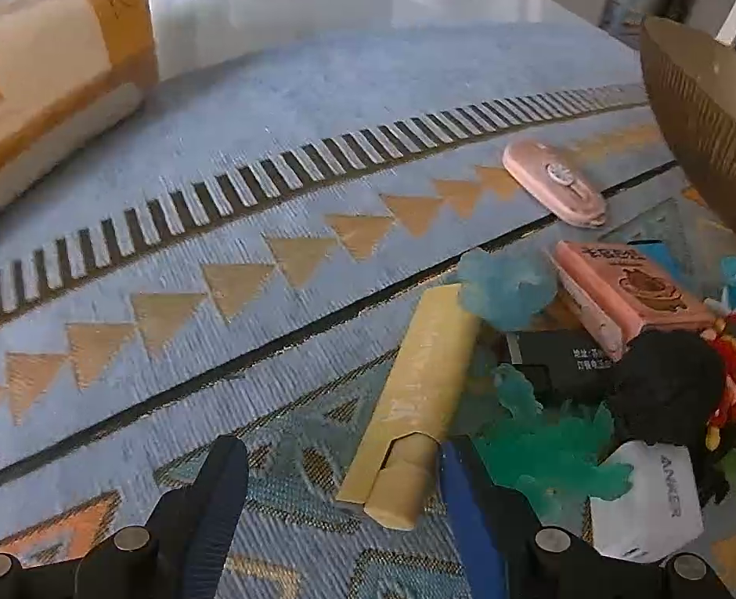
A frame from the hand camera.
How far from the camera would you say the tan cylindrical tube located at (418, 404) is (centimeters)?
12.7
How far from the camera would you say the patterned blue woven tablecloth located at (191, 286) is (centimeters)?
15.9
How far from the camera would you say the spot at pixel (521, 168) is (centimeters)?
20.9
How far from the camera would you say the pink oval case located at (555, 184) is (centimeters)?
20.5
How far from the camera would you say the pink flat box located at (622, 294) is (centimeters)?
14.0
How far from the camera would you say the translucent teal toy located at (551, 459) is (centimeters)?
11.8
